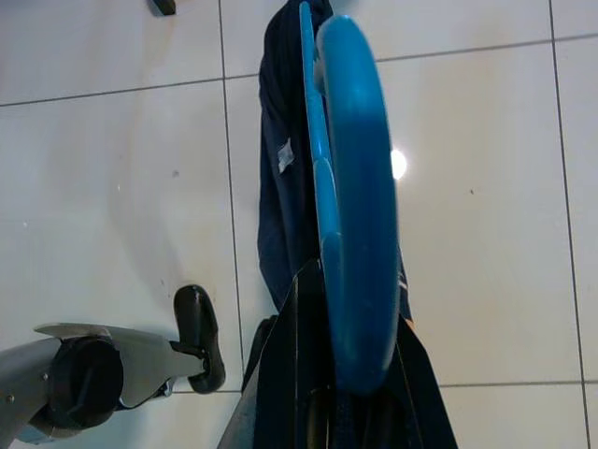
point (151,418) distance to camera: 695 millimetres
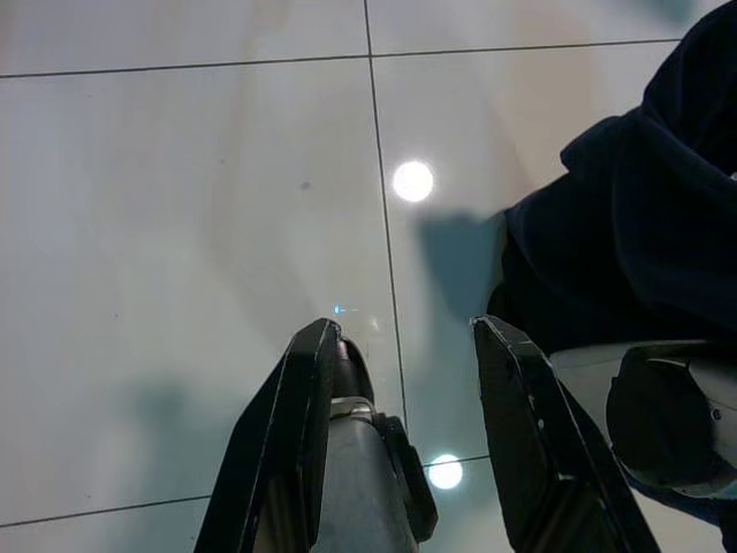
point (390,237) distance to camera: 625 millimetres
